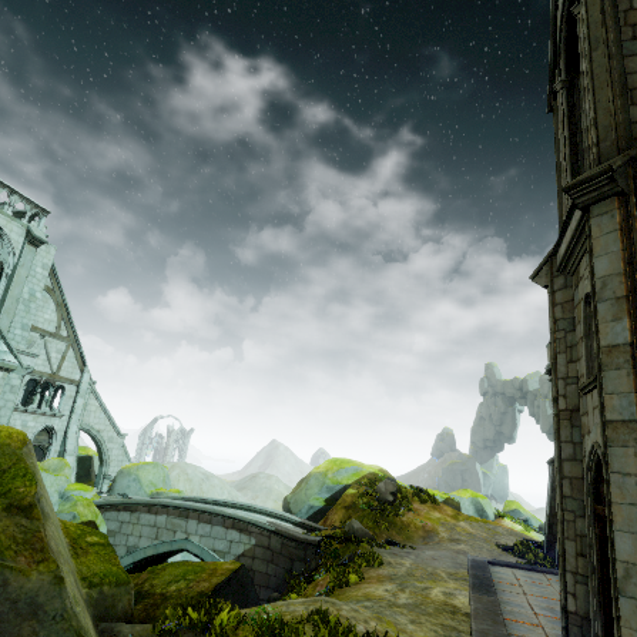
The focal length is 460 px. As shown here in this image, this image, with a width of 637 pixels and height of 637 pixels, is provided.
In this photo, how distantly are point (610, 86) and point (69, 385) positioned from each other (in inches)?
1200

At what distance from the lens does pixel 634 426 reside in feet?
22.5

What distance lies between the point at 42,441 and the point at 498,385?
6886 centimetres

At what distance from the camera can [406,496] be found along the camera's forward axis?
81.5ft

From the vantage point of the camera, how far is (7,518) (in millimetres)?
7030

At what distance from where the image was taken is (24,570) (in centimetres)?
643

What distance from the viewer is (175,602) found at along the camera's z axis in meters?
9.71

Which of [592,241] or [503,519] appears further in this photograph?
[503,519]

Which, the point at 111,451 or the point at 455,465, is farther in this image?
the point at 455,465

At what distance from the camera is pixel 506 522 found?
106 feet

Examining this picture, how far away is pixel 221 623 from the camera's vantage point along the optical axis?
7.48m

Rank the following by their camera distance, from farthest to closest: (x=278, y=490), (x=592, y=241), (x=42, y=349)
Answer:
(x=278, y=490) > (x=42, y=349) > (x=592, y=241)

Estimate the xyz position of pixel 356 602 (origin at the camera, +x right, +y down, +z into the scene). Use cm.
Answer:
(98, 714, 1162)

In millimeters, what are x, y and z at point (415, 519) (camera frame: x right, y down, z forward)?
(4725, 9734, 22247)

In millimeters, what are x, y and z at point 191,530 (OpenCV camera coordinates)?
(-5614, 9422, 20505)

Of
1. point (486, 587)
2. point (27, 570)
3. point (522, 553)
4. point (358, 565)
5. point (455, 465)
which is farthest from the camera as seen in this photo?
point (455, 465)

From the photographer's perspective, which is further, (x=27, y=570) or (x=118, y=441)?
(x=118, y=441)

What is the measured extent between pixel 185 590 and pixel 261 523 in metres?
9.82

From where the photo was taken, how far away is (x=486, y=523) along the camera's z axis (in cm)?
2582

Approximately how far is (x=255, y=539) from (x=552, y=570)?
1169 cm

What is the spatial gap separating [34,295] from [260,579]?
63.0ft

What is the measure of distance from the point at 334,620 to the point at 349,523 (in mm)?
11126

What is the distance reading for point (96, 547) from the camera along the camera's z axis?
932cm
